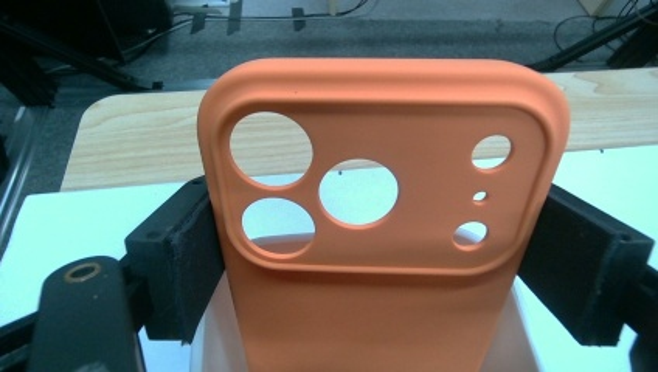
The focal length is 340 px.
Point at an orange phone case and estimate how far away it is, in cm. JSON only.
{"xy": [380, 299], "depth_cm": 8.9}
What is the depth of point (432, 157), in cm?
7.0
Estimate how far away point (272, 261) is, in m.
0.08
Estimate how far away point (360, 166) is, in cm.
25.7
